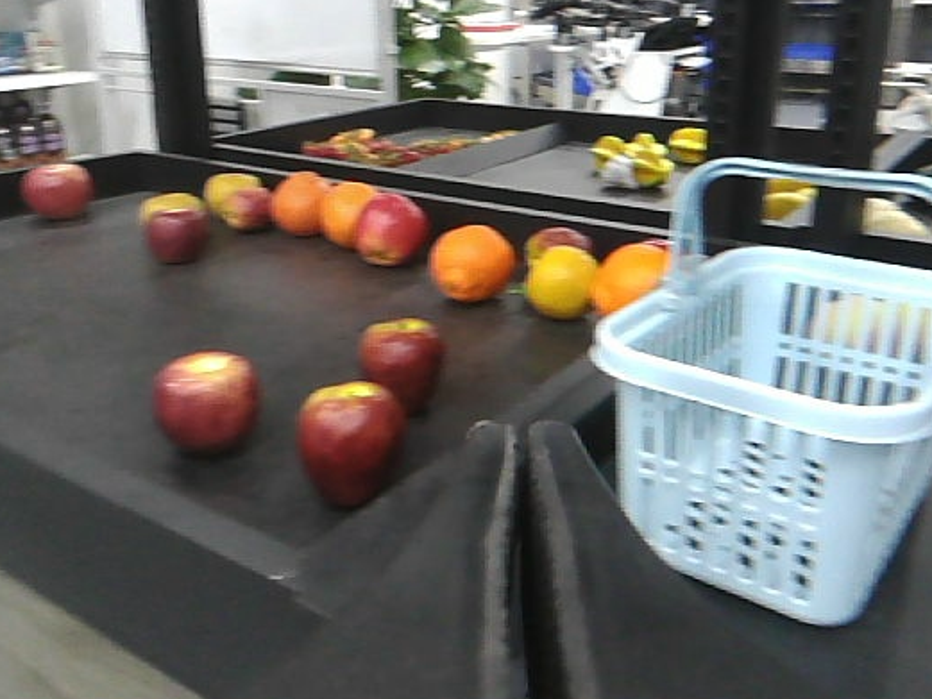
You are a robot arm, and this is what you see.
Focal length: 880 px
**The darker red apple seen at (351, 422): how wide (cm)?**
7.1

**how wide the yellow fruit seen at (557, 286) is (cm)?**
6.6

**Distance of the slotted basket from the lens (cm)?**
44.8

